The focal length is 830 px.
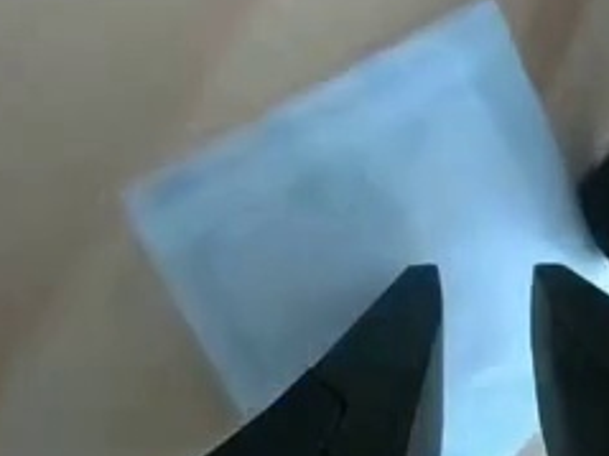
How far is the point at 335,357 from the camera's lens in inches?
3.12

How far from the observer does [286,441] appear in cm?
6.5

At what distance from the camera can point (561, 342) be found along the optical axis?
8.8 cm

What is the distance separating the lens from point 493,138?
156 mm
